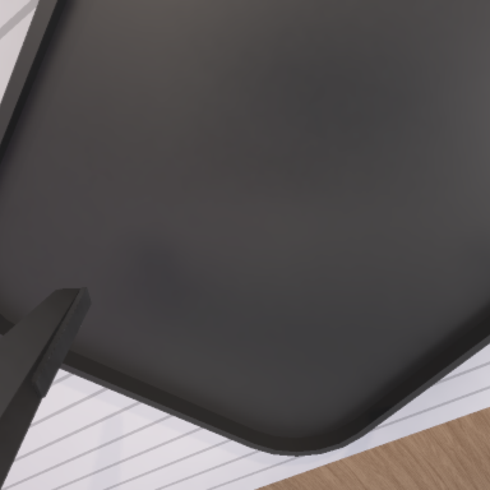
How far to go forward till I'm level with the tray at (280, 199)? Answer in inches. Reply in plain English.

Ignoring sideways offset, the tray at (280, 199) is ahead of the fingertips along the approach axis by 2 inches.

Left or right of the claw is the spot at pixel (112, 202)? Reply in plain English.

To center on the spot at pixel (112, 202), the arm must translate left.

Along the direction of approach, how far does the spot at pixel (112, 202) lie ahead of the tips? Answer in inches. Reply in plain English.

The gripper's remaining advance to be level with the spot at pixel (112, 202) is 2 inches.

Please estimate how far the spot at pixel (428, 363) lies ahead of the gripper tips along its pointing axis. Answer in inches. Reply in plain English.

Looking down the gripper's axis, the fingertips are behind the spot at pixel (428, 363) by 2 inches.

Project the fingertip-to-spot at pixel (332, 15) vector onto the approach axis: how long is it? Answer in inches. Reply in plain English.

In the gripper's forward direction, the gap from the tips to the spot at pixel (332, 15) measures 2 inches.

